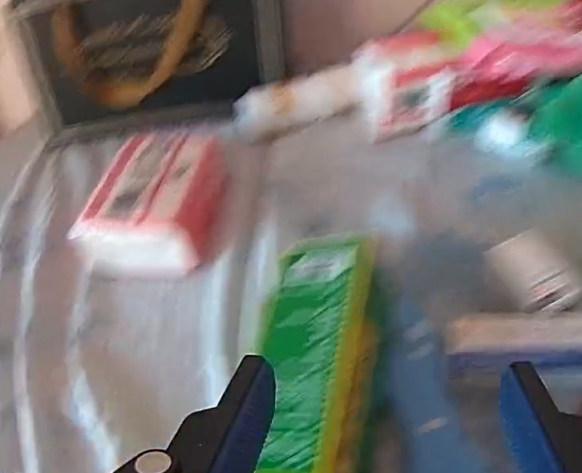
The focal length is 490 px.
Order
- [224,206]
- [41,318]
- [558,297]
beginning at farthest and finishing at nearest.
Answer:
[224,206]
[41,318]
[558,297]

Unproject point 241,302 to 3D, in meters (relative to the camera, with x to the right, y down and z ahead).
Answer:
(-0.033, 0.043, 0.322)

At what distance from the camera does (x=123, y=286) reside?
0.349 metres

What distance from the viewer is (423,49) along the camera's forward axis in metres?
0.403

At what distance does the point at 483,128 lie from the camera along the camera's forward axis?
1.377 feet

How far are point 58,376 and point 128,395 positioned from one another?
58 mm

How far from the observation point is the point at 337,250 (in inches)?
10.58

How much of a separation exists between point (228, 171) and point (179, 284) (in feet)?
0.409

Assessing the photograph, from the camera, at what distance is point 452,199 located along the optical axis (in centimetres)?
38.0

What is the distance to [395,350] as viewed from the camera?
0.278 meters

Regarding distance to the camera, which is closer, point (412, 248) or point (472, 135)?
point (412, 248)

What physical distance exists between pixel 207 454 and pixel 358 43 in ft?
1.880

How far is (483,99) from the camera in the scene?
1.339 ft

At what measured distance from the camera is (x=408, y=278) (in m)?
0.322

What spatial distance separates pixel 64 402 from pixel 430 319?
242 mm

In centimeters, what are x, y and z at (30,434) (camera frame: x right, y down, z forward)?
(-17.1, 12.2, 26.5)

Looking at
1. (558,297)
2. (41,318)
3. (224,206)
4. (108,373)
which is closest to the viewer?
(558,297)

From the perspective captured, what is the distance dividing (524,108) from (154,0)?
1.186 feet

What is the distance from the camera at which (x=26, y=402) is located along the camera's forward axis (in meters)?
0.282

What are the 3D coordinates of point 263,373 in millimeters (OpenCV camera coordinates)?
(-7, 31, 110)

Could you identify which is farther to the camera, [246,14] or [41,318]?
[246,14]

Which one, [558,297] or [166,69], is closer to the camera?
[558,297]

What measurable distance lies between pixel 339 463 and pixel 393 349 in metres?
0.102
